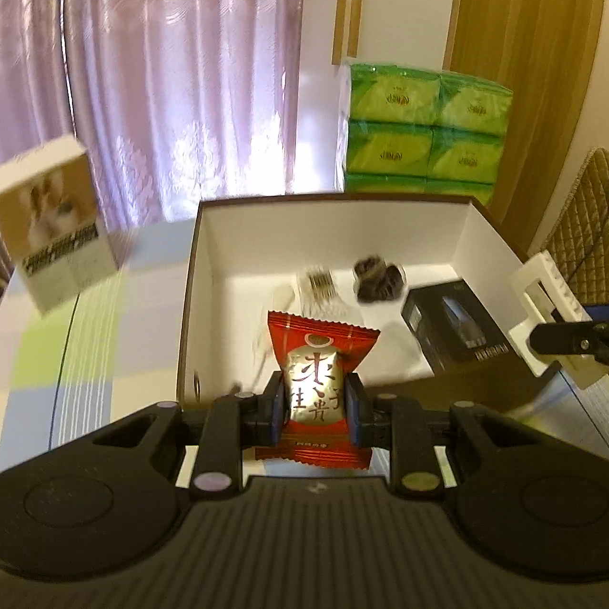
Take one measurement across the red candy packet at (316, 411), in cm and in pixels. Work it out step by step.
Real span ≈ 6.1 cm
Edges: (312, 464), (325, 321)
Span in the image = √((325 − 312)² + (464 − 321)²) = 144 px
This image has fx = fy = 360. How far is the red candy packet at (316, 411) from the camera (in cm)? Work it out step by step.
Depth = focal length × real span / span in the image = 360 × 6.1 / 144 = 15.2 cm
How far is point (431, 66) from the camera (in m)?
0.528
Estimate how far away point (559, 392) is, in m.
0.347
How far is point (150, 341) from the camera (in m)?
0.368
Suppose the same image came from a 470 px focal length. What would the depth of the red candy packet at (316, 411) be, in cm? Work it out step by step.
Depth = focal length × real span / span in the image = 470 × 6.1 / 144 = 19.9 cm
